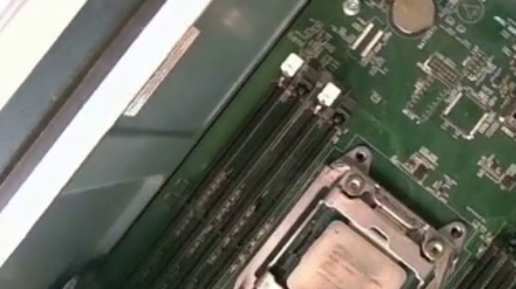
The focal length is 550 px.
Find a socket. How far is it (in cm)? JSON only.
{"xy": [276, 262], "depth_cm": 24.8}
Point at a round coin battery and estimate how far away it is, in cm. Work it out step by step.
Pixel: (412, 10)
Edge pixels: (391, 9), (437, 13)
Apparent size = sqrt((437 - 391)^2 + (13 - 9)^2) = 46 px
Actual size: about 2.1 cm
Distance from the camera = focal length * actual size / apparent size = 550 * 2.1 / 46 = 25.1 cm
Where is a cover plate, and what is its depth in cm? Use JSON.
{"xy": [394, 215], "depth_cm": 24.5}
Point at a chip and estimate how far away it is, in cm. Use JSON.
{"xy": [343, 271], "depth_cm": 24.3}
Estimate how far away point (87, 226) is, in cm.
20.4
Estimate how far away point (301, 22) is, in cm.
25.3
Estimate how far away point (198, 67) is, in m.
0.175
